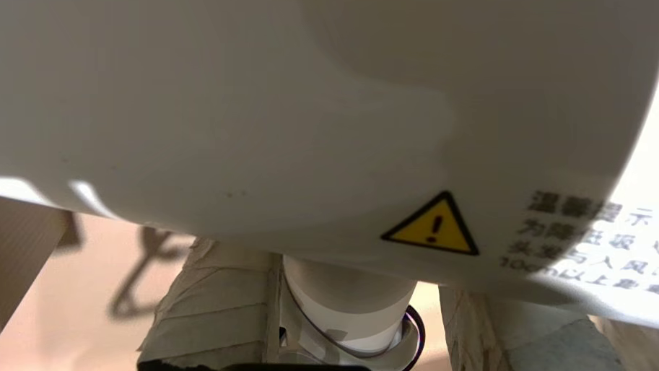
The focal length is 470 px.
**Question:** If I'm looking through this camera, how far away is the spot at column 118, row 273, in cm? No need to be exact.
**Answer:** 28 centimetres, roughly.

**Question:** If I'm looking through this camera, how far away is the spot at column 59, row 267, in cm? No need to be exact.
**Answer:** 27 centimetres, roughly.

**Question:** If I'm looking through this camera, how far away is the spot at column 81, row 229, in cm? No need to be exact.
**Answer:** 27 centimetres, roughly.

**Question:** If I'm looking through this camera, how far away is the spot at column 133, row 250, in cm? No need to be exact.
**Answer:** 28 centimetres, roughly.

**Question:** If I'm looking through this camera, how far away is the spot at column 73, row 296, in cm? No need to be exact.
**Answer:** 28 centimetres, roughly.

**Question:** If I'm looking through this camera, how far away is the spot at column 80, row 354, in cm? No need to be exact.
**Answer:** 29 centimetres, roughly.

